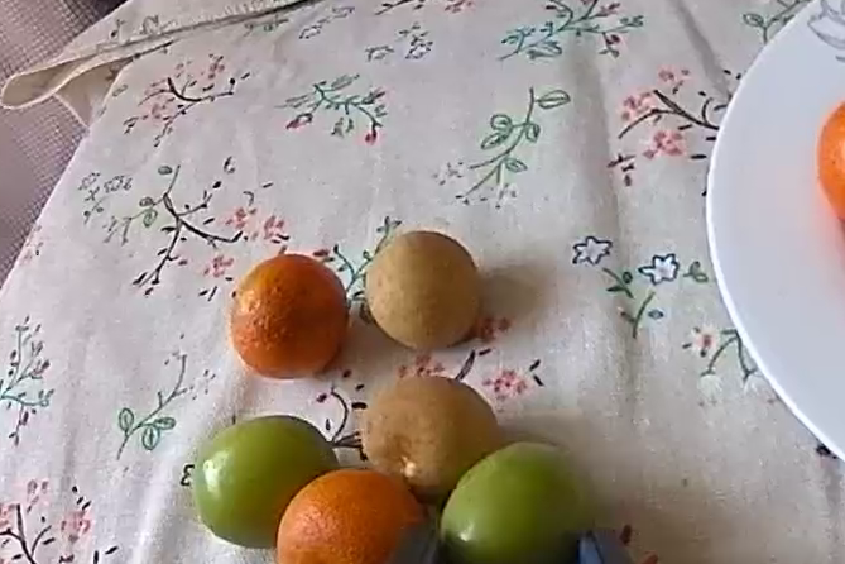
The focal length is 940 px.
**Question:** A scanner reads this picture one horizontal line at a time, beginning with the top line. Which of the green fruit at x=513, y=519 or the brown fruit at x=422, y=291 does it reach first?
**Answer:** the brown fruit

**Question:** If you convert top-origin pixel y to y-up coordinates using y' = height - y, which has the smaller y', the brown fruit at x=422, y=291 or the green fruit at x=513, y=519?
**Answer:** the green fruit

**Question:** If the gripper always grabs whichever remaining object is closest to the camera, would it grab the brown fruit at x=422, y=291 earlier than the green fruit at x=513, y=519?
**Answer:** no

